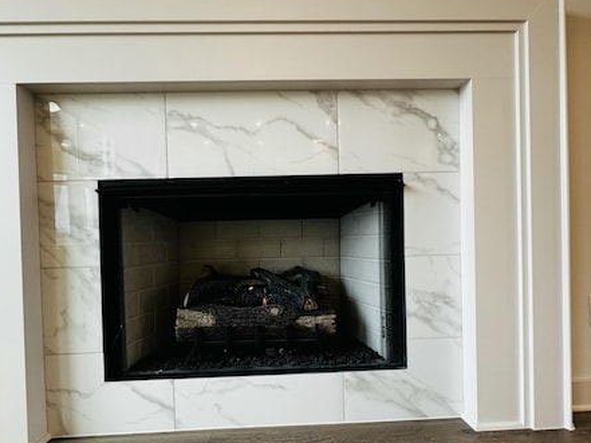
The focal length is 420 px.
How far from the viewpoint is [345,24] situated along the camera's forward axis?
140cm

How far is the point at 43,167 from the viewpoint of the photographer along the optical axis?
142cm

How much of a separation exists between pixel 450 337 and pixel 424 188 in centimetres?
54

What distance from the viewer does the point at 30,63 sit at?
1340 millimetres

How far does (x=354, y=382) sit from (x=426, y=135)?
90cm

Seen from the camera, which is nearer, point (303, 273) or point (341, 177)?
point (341, 177)

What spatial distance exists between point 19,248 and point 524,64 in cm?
174

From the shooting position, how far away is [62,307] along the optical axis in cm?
140

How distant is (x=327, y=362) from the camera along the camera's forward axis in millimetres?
1521

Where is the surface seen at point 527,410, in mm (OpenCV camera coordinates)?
(774, 633, 1399)

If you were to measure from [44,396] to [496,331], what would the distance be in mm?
1530

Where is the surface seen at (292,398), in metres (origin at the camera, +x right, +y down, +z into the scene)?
(-0.01, 0.62, 1.44)

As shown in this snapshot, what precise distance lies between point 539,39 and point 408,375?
3.98 feet

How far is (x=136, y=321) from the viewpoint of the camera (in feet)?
5.17

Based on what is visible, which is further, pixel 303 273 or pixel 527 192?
pixel 303 273

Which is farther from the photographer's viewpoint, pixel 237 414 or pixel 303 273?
pixel 303 273

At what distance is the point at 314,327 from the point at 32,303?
0.99 metres

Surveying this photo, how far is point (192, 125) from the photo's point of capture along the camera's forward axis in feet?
4.78

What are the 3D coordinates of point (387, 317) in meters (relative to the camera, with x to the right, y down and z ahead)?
(0.34, 0.36, 1.56)

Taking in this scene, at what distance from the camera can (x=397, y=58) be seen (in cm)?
142

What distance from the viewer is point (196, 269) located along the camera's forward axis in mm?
1980
